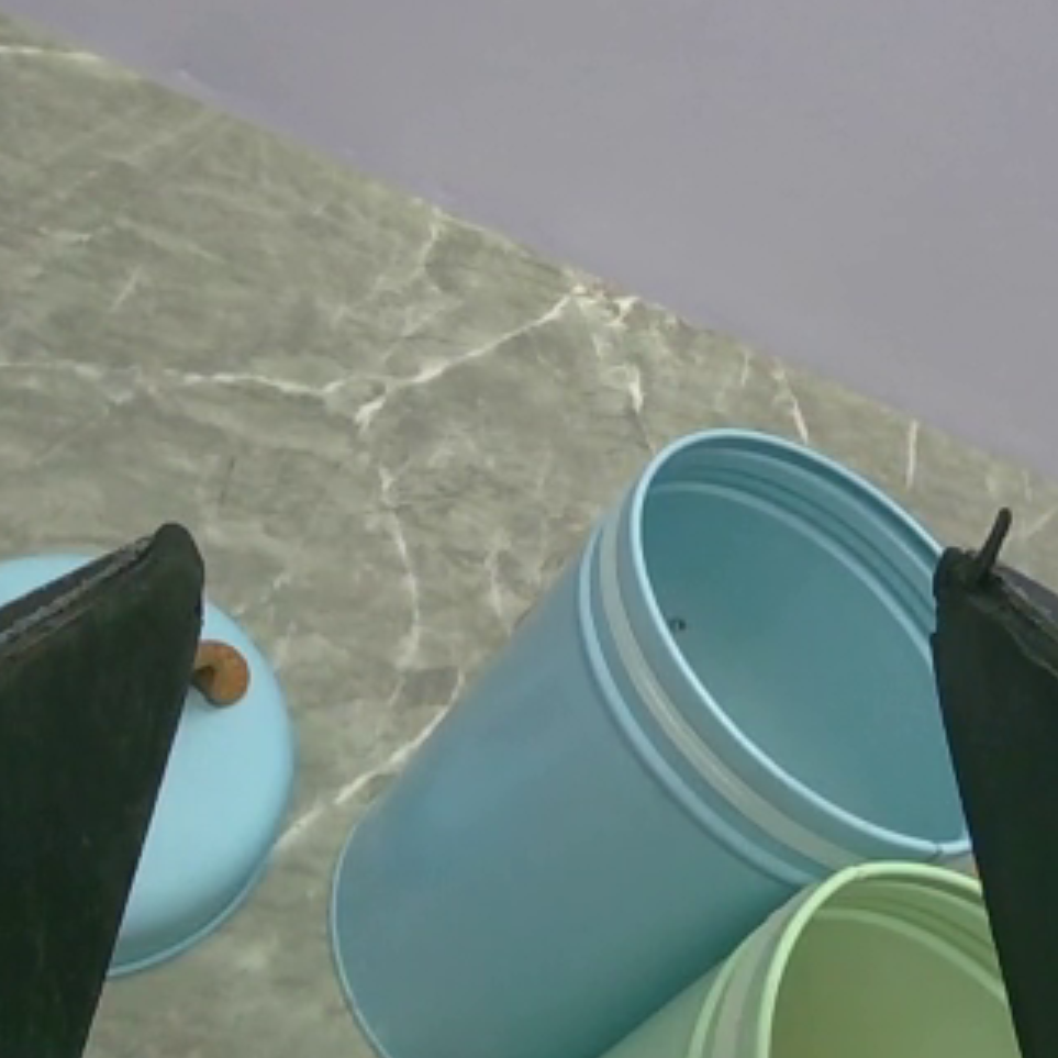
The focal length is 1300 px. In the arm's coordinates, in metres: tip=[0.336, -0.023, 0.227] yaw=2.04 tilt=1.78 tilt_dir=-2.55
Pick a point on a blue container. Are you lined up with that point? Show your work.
Blue container: pixel (700, 730)
Where the gripper would land if lowered straight down: below the image
Gap right in the image ≈ 0.062 m
Gap up in the image ≈ 0.048 m
Image right, in the arm's axes = (cos(yaw), sin(yaw)) = (cos(2.04), sin(2.04)) = (-0.452, 0.892)
Image up, in the arm's axes = (-sin(yaw), cos(yaw)) = (-0.892, -0.452)
Move = gap right × image right + gap up × image up = 0.062 × (-0.452, 0.892) + 0.048 × (-0.892, -0.452) = (-0.071, 0.034) m
Target = tip + move = (0.336, -0.023) + (-0.071, 0.034) = (0.265, 0.011) m
Distance to move = √((-0.071)² + 0.034²) = 0.079 m
Lined up (within 0.02 m)? 0.079 ≥ 0.02, so no
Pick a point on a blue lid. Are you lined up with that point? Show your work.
Blue lid: pixel (232, 756)
Where the gripper would land if lowered straight down: below the image
Gap right in the image ≈ 0.001 m
Gap up in the image ≈ 0.102 m
Image right, in the arm's axes = (cos(yaw), sin(yaw)) = (cos(2.04), sin(2.04)) = (-0.452, 0.892)
Image up, in the arm's axes = (-sin(yaw), cos(yaw)) = (-0.892, -0.452)
Move = gap right × image right + gap up × image up = 0.001 × (-0.452, 0.892) + 0.102 × (-0.892, -0.452) = (-0.091, -0.045) m
Target = tip + move = (0.336, -0.023) + (-0.091, -0.045) = (0.245, -0.068) m
Distance to move = √((-0.091)² + (-0.045)²) = 0.102 m
Lined up (within 0.02 m)? 0.102 ≥ 0.02, so no
